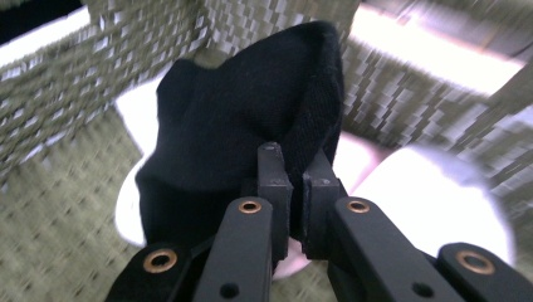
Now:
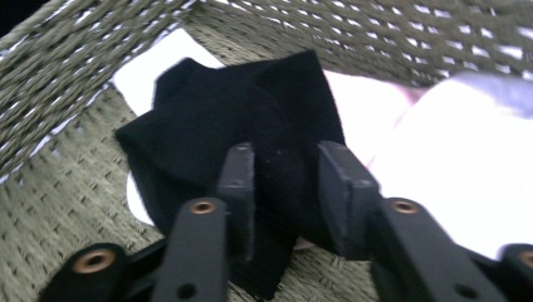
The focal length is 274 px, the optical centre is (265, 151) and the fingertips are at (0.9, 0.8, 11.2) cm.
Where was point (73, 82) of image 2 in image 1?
[78, 100]
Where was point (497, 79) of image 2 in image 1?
[442, 153]
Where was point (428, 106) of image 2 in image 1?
[389, 166]
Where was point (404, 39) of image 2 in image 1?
[377, 103]
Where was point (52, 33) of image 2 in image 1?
[71, 57]
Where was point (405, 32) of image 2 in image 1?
[378, 98]
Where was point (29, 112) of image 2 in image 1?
[30, 123]
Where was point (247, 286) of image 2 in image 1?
out of view
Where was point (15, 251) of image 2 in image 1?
out of view
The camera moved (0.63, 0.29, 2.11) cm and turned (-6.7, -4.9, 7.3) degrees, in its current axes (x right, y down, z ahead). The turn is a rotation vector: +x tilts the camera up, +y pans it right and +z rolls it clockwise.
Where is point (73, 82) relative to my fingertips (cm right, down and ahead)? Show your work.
In image 1: (78, 100)
Lens distortion: small
Without the rotation = (78, 100) rotated by (6.7, 4.9, -7.3) degrees = (100, 92)
Shift in x = 100 − 73 = 27 px
Pixels from centre = 100 − 265 = -165 px
Depth = (focal length × move right − pixels from centre × move ahead) / shift = (274 × 0.63 − (-165) × 2.11) / 27 = (172.62 − (-348.15)) / 27 = 520.77 / 27 = 19.3 cm
Right of the camera ≈ -13.7 cm
Down from the camera ≈ -4.9 cm
From the fingertips = (right, down, depth) − fingertips = (-13.7, -4.9, 19.3) − (0.9, 0.8, 11.2) = (-14.6, -5.7, 8.1) cm
If I closed now, would that point be between the fingertips? no
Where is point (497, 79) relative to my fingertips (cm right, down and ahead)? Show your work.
In image 1: (442, 153)
Lens distortion: small
Without the rotation = (442, 153) rotated by (6.7, 4.9, -7.3) degrees = (476, 94)
Shift in x = 476 − 497 = -21 px
Pixels from centre = 476 − 265 = 211 px
Depth = (focal length × move right − pixels from centre × move ahead) / shift = (274 × 0.63 − 211 × 2.11) / (-21) = (172.62 − 445.21) / (-21) = -272.59 / (-21) = 13.0 cm
Right of the camera = (x − centre x) × depth / focal length = (497 − 265) × 13.0 / 274 = 11.0 cm
Down from the camera = (y − centre y) × depth / focal length = (79 − 151) × 13.0 / 274 = -3.4 cm
From the fingertips = (right, down, depth) − fingertips = (11.0, -3.4, 13.0) − (0.9, 0.8, 11.2) = (10.1, -4.2, 1.8) cm
If I closed now, would that point be between the fingertips? no
